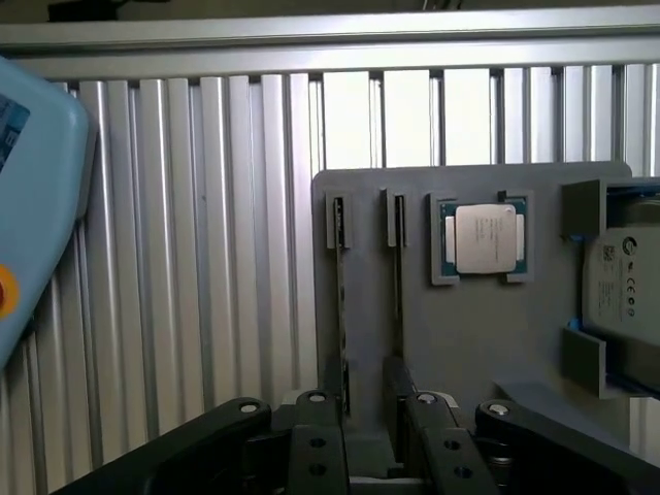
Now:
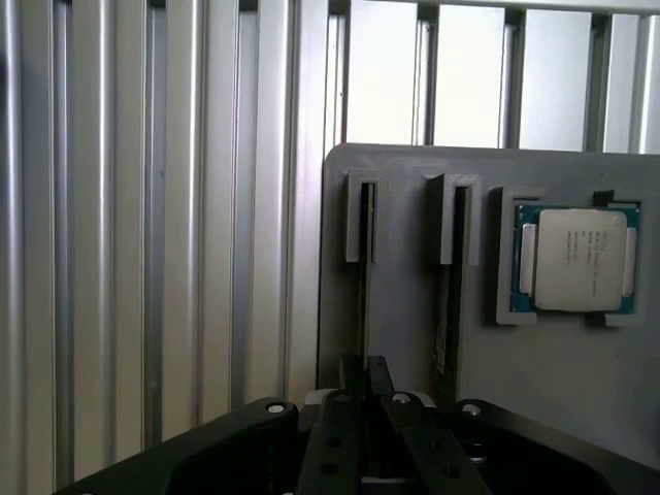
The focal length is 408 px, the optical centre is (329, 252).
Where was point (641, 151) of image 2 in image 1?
[532, 160]
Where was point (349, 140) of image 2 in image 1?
[327, 167]
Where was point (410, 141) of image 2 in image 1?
[370, 165]
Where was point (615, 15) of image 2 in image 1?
[506, 69]
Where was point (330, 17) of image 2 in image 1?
[310, 82]
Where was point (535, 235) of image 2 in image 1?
[454, 224]
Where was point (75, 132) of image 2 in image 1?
[145, 173]
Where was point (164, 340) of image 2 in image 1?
[212, 309]
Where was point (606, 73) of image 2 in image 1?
[504, 108]
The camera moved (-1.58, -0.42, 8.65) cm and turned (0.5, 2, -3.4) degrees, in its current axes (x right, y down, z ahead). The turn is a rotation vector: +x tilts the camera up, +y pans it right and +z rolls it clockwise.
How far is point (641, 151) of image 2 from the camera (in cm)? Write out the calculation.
In image 1: (532, 160)
Lens distortion: small
Without the rotation = (532, 160) rotated by (-0.5, -2, 3.4) degrees = (519, 177)
Shift in x = 519 - 641 = -122 px
Pixels from centre = 519 - 329 = 190 px
Depth = (focal length × move right - pixels from centre × move ahead) / shift = (408 × (-1.58) - 190 × 8.65) / (-122) = (-644.64 - 1643.5) / (-122) = -2288.14 / (-122) = 18.8 cm
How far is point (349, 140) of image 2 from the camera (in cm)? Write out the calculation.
In image 1: (327, 167)
Lens distortion: small
Without the rotation = (327, 167) rotated by (-0.5, -2, 3.4) degrees = (318, 170)
Shift in x = 318 - 349 = -31 px
Pixels from centre = 318 - 329 = -11 px
Depth = (focal length × move right - pixels from centre × move ahead) / shift = (408 × (-1.58) - (-11) × 8.65) / (-31) = (-644.64 - (-95.15)) / (-31) = -549.49 / (-31) = 17.7 cm
